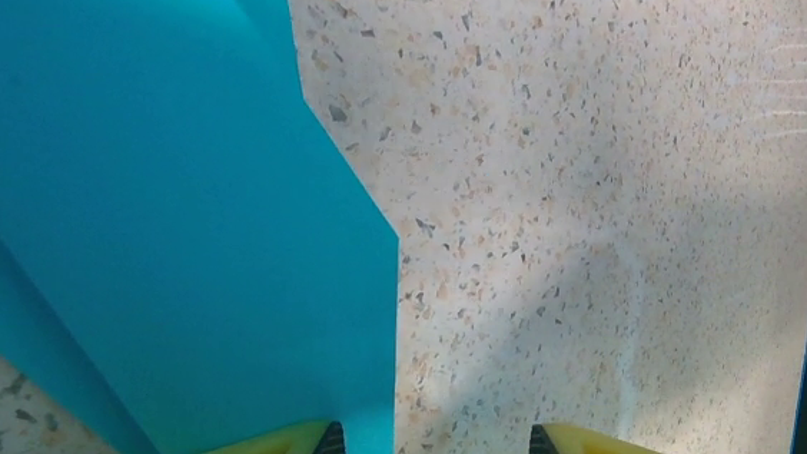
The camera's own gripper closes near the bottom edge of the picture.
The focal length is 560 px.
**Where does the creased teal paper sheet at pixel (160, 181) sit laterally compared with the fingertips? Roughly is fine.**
4cm to the left, roughly.

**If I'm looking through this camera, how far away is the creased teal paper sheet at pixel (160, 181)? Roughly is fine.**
9cm from the camera.

